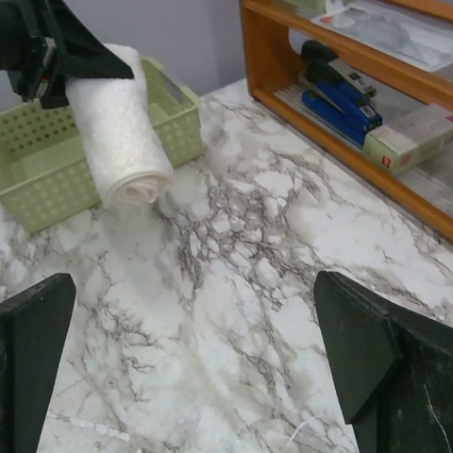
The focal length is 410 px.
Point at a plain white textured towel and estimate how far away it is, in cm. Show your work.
Position in the image: (131, 169)
Endpoints: (82, 137), (149, 117)
Span in pixels = sqrt((149 - 82)^2 + (137 - 117)^2) = 70 px
Actual span ≈ 6.4 cm
Depth = focal length * actual span / span in pixels = 410 * 6.4 / 70 = 37.5 cm
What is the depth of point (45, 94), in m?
0.392
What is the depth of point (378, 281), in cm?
41.6
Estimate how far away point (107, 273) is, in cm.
48.1
